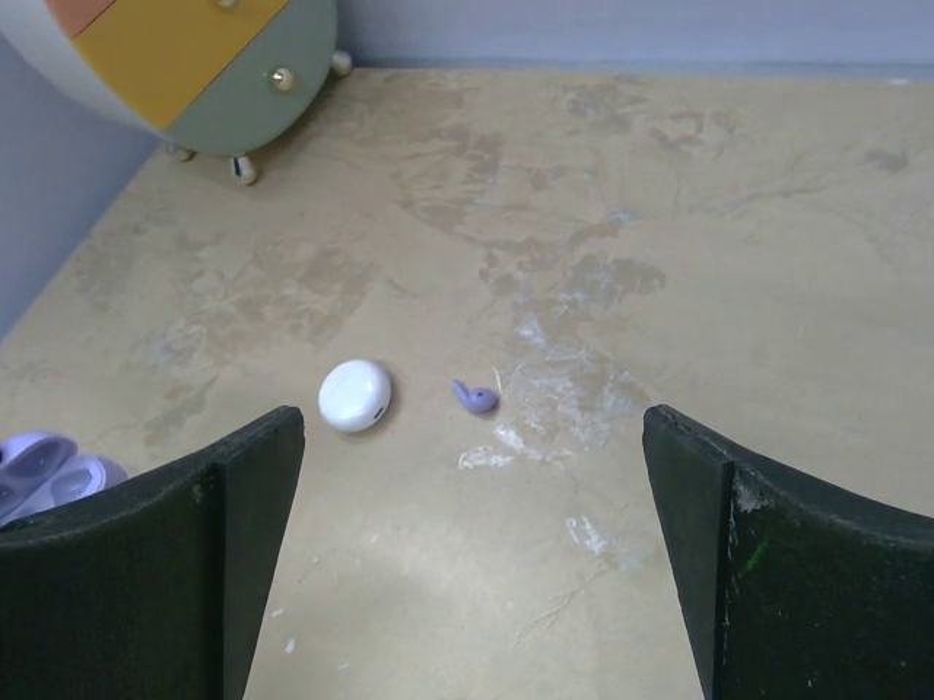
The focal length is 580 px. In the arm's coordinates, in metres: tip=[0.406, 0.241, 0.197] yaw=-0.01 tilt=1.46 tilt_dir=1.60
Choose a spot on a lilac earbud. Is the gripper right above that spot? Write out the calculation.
Lilac earbud: pixel (475, 400)
Spot straight below the gripper: (592, 563)
Error right in the picture ~ -0.058 m
Error up in the picture ~ 0.097 m
Picture right, in the arm's axes = (cos(yaw), sin(yaw)) = (cos(-0.01), sin(-0.01)) = (1.000, -0.010)
Picture up, in the arm's axes = (-sin(yaw), cos(yaw)) = (0.010, 1.000)
Move = error right * picture right + error up * picture up = -0.058 * (1.000, -0.010) + 0.097 * (0.010, 1.000) = (-0.057, 0.098) m
Target = tip + move = (0.406, 0.241) + (-0.057, 0.098) = (0.349, 0.339) m
Length of the move = sqrt((-0.057)**2 + 0.098**2) = 0.113 m
Lined up (within 0.02 m)? 0.113 >= 0.02, so no
